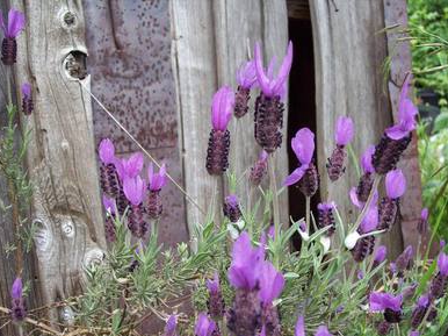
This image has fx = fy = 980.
Prompt: How far off is the spot at column 125, row 64 from whoever took this picture?
Response: 739 mm

Prompt: In this picture, how far from the camera is the lavender flower at column 245, row 290?
Response: 381 mm

Prompt: Depth estimate for the lavender bud at column 268, row 122, please.
Response: 471 mm

Prompt: The spot at column 196, row 108 closer than 310 mm to the lens? (Y/N)
Response: N

